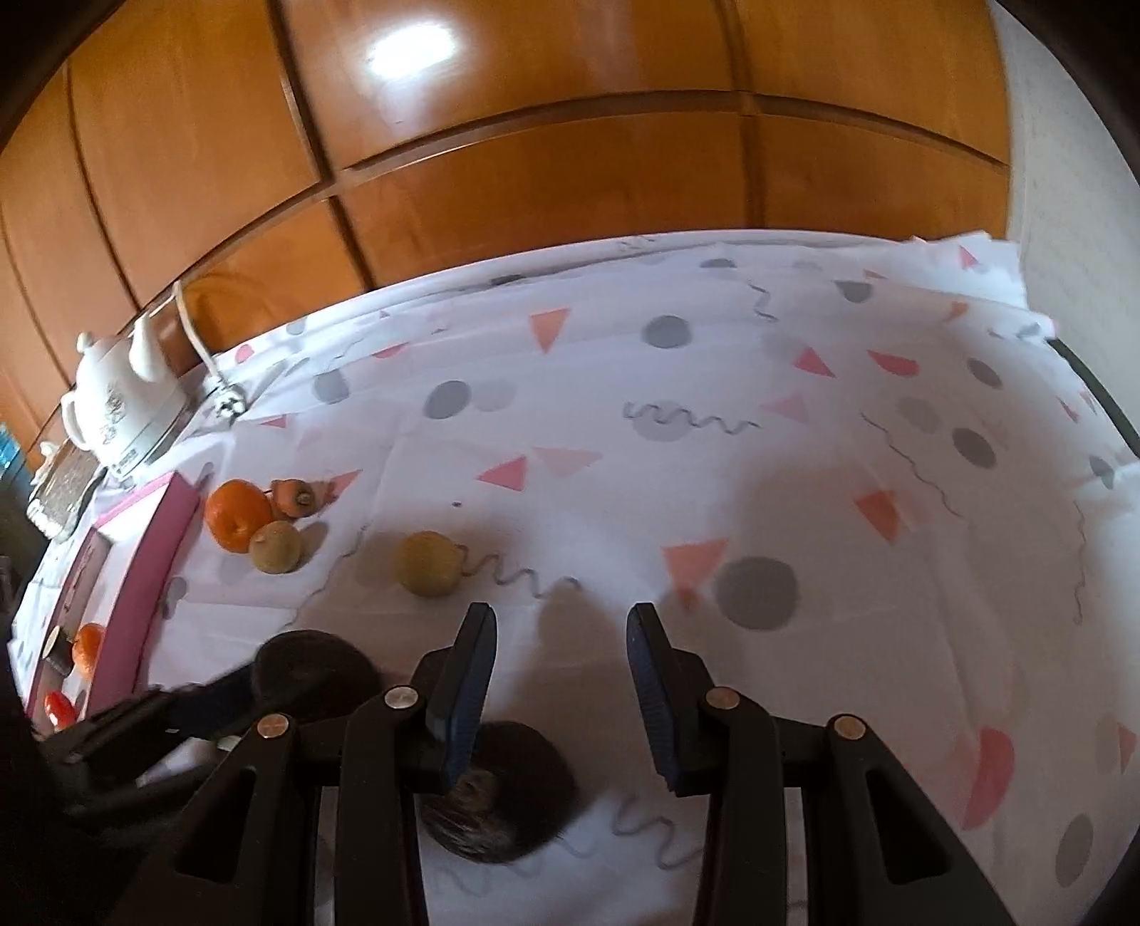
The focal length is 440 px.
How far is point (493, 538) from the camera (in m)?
0.179
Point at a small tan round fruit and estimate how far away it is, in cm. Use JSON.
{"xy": [429, 564], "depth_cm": 15.6}
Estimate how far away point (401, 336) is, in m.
0.328
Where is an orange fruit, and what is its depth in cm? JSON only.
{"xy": [239, 509], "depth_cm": 18.4}
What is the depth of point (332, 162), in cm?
28.1
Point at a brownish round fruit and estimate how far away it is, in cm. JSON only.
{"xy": [294, 496], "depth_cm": 20.2}
